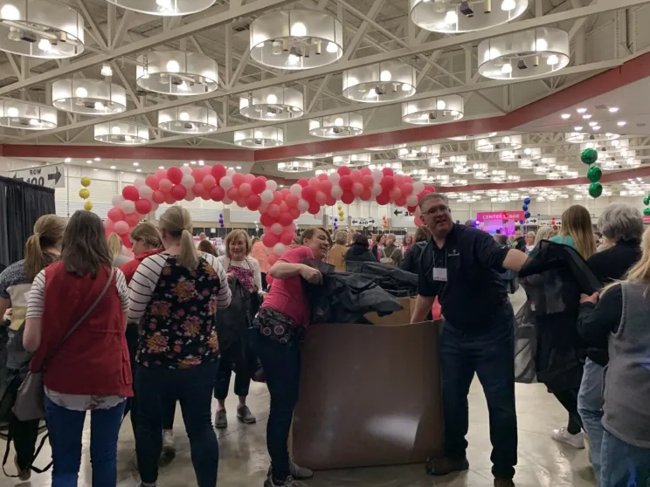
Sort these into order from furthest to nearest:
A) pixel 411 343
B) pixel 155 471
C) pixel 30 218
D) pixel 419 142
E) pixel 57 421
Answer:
1. pixel 419 142
2. pixel 30 218
3. pixel 411 343
4. pixel 155 471
5. pixel 57 421

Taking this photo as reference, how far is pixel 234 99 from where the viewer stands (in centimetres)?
1330

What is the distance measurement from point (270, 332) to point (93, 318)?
837 mm

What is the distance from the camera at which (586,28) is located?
832 centimetres

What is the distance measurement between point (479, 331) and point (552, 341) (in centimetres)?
43

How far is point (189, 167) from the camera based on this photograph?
7.60 m

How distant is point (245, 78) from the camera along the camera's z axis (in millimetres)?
11505

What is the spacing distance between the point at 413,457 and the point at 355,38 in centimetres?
571

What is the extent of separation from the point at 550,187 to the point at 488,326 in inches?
983

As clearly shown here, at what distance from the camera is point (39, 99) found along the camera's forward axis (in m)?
12.3

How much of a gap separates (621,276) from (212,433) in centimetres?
213

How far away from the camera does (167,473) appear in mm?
2956

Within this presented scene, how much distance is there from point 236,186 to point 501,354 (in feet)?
18.9

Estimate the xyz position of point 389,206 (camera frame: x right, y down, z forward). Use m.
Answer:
(4.20, -2.44, 33.18)

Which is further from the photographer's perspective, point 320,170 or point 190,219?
point 320,170

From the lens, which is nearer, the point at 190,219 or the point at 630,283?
the point at 630,283

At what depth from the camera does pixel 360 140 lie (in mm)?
13116

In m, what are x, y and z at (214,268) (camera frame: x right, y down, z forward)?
(-0.51, 0.12, 2.35)

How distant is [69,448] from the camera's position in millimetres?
2043

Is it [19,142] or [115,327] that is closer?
[115,327]

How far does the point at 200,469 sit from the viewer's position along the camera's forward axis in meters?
2.37

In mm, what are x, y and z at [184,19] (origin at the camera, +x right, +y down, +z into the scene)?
(-2299, -3674, 8235)

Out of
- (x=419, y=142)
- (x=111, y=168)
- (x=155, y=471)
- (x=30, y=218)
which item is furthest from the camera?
(x=111, y=168)
